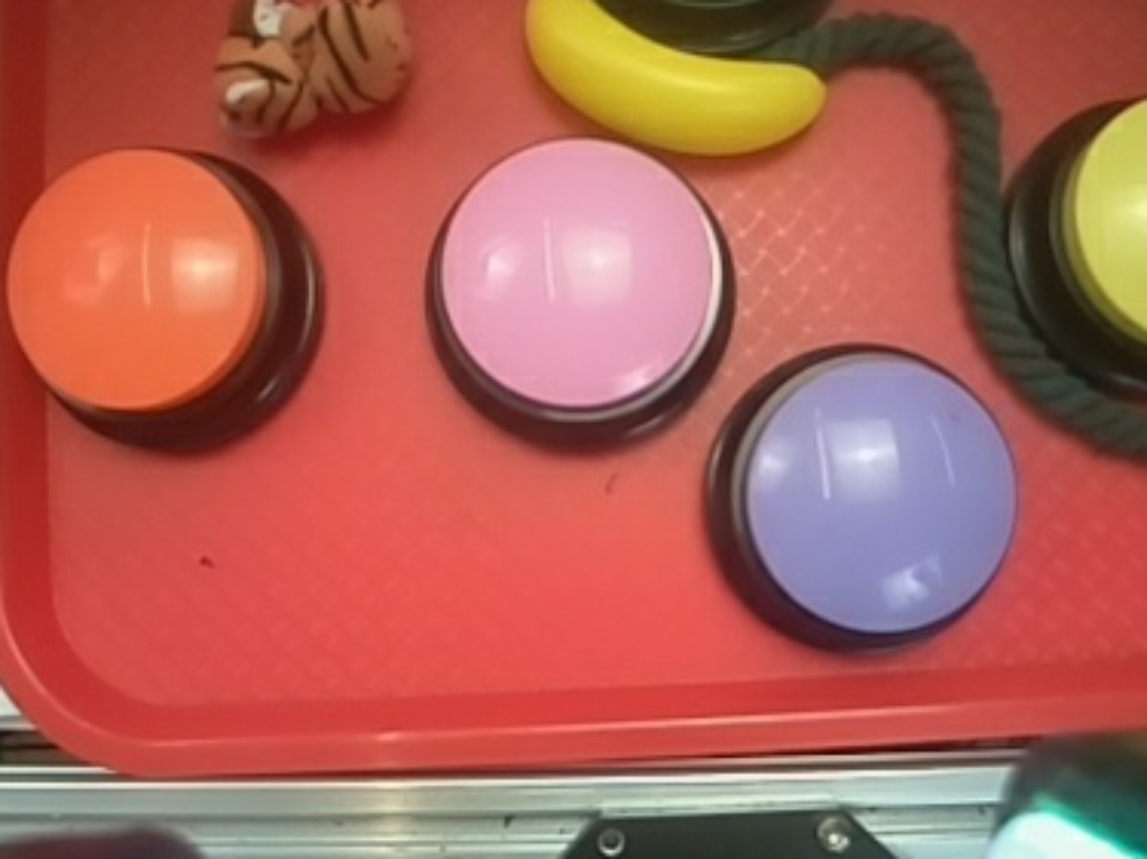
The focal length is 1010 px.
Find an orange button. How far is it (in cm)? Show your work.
Pixel: (142, 255)
Endpoints: (7, 281), (267, 281)
Size in the image = 267 - 7 = 260 px
Real size ~ 7.2 cm
Distance = focal length * real size / size in the image = 1010 * 7.2 / 260 = 28.0 cm
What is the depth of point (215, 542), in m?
0.29
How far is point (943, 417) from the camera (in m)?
0.26
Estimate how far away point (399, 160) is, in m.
0.30
